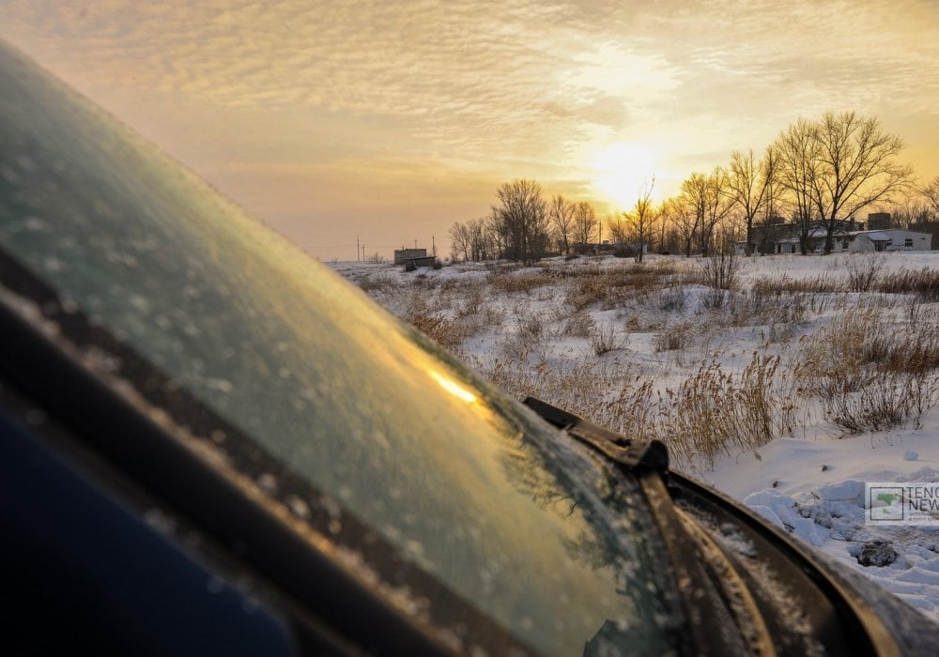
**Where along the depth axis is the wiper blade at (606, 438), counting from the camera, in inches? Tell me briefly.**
About 43.0in.

